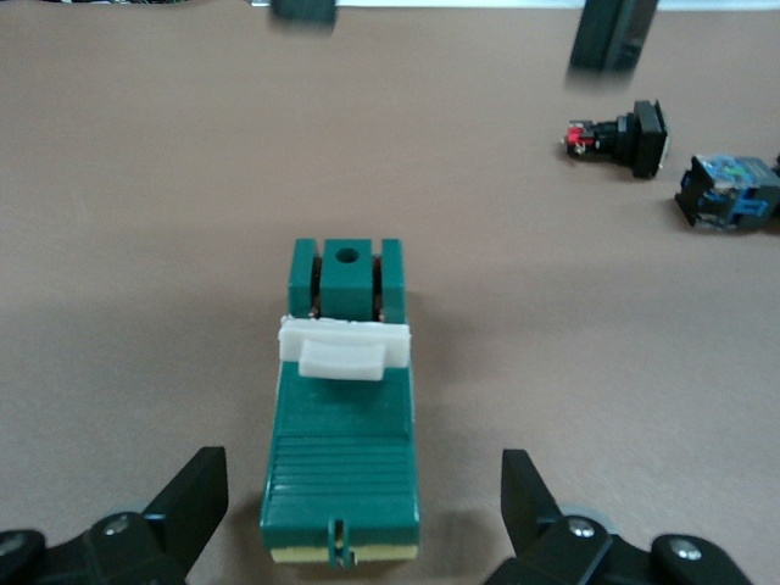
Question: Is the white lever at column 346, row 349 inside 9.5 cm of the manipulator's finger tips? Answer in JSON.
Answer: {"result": true}

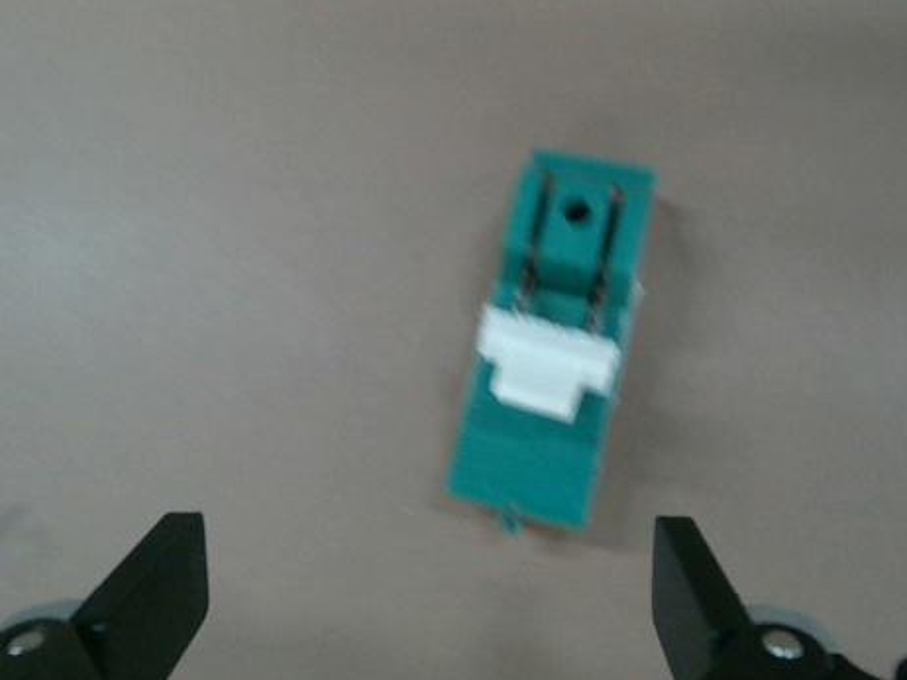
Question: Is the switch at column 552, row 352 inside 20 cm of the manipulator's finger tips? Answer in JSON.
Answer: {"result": true}

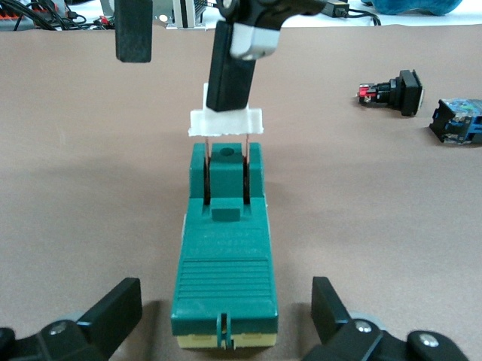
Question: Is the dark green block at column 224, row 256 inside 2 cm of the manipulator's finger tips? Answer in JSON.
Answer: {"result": false}

